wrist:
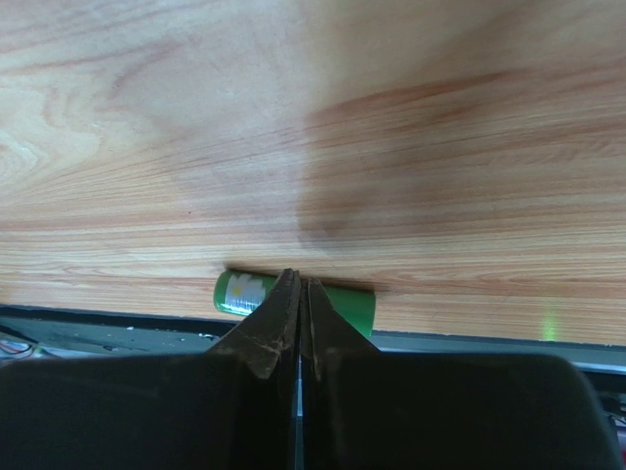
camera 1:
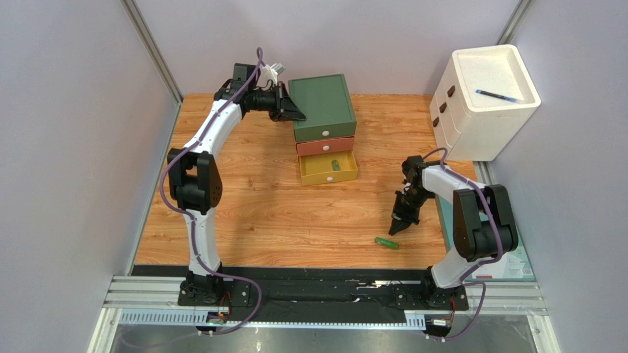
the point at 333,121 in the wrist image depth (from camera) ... 3.7 inches.
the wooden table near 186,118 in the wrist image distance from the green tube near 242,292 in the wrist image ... 3.8 inches.
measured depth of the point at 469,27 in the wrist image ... 2.7 inches.
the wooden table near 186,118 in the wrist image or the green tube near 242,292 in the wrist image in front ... The wooden table.
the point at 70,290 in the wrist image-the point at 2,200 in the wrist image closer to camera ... The point at 2,200 in the wrist image.
